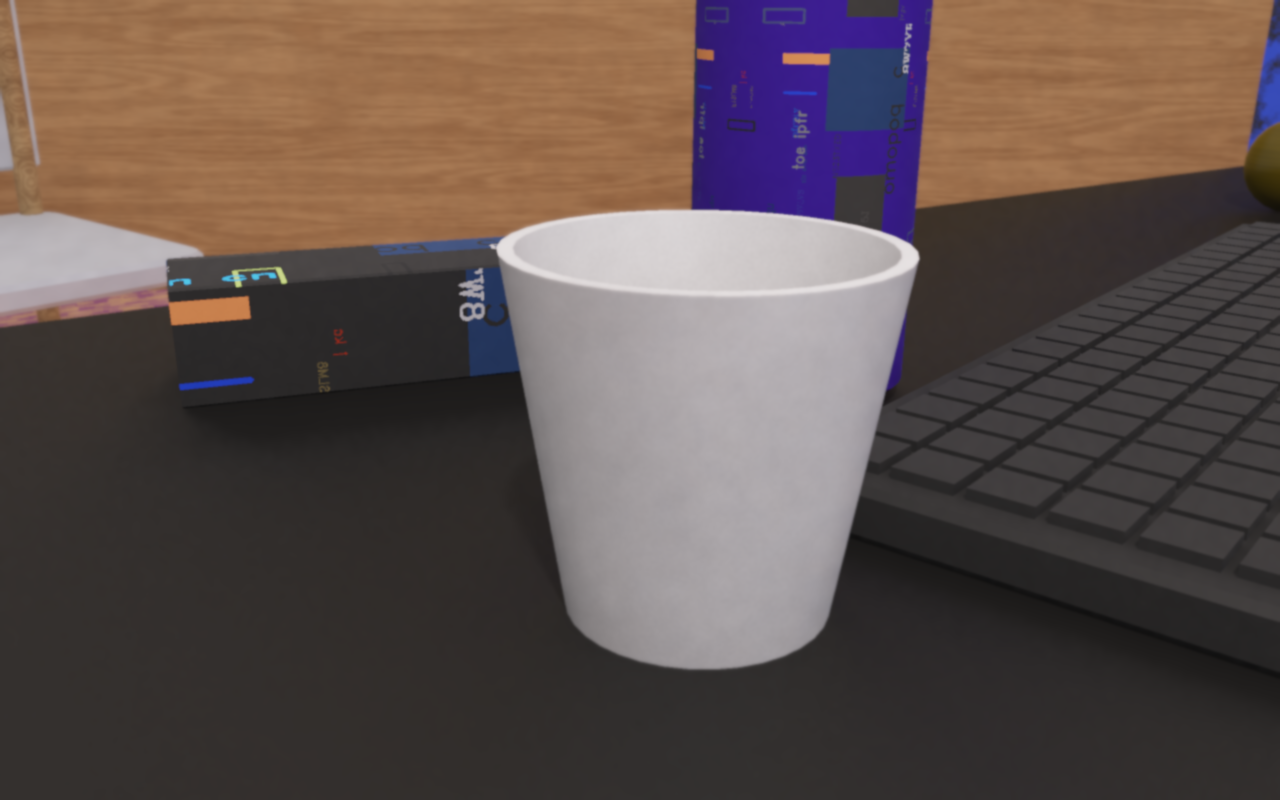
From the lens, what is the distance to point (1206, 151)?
319.5 cm

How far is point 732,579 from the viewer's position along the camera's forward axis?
211 millimetres

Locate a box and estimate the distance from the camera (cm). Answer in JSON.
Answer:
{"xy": [337, 319], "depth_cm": 36.6}

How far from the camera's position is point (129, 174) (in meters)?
2.963

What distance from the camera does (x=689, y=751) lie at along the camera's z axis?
0.196 metres

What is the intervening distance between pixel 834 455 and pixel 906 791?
58 millimetres

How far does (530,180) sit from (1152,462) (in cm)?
287.3

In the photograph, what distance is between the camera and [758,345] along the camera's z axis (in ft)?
0.621

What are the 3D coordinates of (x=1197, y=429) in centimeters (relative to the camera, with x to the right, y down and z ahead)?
(14.4, 0.8, 29.9)

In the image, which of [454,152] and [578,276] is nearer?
[578,276]

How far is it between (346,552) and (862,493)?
0.393ft

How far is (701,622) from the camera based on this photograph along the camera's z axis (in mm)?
215

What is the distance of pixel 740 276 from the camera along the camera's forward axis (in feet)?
0.846

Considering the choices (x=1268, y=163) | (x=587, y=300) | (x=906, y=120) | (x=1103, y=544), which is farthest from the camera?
(x=1268, y=163)

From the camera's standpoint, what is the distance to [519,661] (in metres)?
0.222

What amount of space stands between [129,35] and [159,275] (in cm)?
190.9

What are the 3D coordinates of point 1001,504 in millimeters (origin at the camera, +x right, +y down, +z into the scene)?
(80, 23, 256)

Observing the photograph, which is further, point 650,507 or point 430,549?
point 430,549
